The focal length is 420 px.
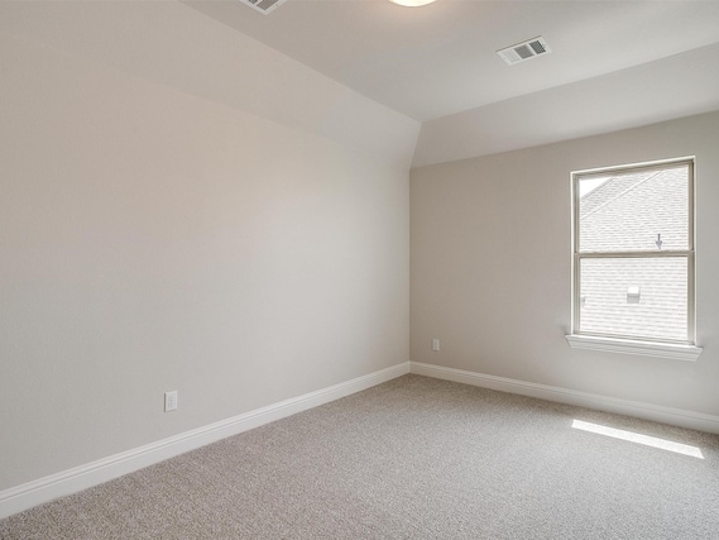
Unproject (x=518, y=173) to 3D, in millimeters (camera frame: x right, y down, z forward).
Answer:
(1556, -938, 4102)

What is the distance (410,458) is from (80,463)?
1.94 metres

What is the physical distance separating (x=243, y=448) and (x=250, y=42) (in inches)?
106

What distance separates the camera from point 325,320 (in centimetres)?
386

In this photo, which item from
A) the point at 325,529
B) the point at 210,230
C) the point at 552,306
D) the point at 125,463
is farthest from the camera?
the point at 552,306

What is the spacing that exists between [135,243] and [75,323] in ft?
1.83

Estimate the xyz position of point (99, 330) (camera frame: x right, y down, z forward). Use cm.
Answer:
(-150, 35, 241)

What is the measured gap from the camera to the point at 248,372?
3.21 metres

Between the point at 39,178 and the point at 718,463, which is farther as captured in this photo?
the point at 718,463

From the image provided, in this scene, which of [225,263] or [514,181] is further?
[514,181]

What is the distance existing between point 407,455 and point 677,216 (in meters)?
2.84

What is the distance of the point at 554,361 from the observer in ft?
12.8

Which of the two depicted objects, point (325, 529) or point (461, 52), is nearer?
point (325, 529)

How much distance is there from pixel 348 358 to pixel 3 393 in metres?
2.65

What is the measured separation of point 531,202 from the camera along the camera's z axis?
4.03 metres

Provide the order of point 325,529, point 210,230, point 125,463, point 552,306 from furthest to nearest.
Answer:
point 552,306 → point 210,230 → point 125,463 → point 325,529

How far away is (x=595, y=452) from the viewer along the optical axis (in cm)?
284

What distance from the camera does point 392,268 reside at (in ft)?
15.3

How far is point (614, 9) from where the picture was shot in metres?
2.36

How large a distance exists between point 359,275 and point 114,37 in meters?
2.71

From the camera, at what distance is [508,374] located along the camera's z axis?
4.19 meters

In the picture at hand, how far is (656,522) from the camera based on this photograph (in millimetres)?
2056

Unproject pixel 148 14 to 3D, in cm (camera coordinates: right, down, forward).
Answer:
(-115, -139, 227)
